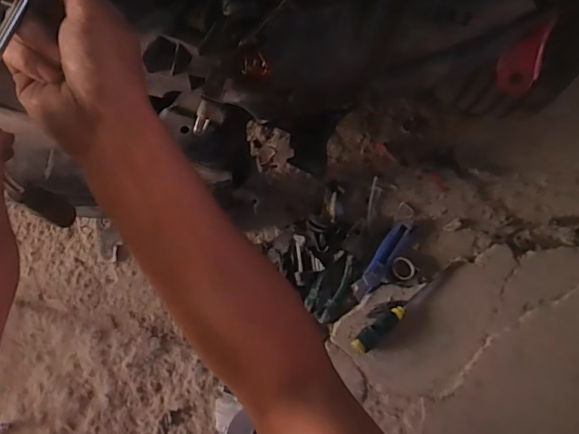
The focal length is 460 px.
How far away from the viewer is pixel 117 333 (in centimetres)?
78.4

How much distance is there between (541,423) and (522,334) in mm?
129

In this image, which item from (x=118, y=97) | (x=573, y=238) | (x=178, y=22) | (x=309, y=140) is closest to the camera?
(x=118, y=97)

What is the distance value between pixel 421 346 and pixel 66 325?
0.596 metres

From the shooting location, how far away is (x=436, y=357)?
0.789 metres

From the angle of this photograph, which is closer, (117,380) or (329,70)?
(329,70)

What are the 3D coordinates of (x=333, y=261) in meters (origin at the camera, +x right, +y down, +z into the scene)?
(0.072, 0.074, 0.828)

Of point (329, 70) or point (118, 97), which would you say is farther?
point (329, 70)

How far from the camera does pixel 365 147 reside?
0.941 metres

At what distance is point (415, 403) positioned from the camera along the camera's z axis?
29.85 inches

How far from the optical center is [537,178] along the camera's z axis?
3.071 feet

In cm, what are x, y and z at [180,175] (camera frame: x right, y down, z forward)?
(-6.8, -2.6, 28.3)

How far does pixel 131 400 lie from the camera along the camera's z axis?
749 millimetres

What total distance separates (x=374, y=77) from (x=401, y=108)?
631 mm

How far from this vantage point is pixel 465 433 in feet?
2.446

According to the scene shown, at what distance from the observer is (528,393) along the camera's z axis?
0.779 meters

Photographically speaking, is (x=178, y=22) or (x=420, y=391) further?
(x=420, y=391)

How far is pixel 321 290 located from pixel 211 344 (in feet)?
1.672

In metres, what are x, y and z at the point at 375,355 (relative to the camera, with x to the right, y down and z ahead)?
(0.133, 0.219, 0.785)

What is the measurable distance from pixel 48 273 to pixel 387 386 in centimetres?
61.4

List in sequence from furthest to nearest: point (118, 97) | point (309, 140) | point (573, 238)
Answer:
point (573, 238)
point (309, 140)
point (118, 97)

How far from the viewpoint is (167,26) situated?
1.139ft

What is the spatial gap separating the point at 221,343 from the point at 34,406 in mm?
594
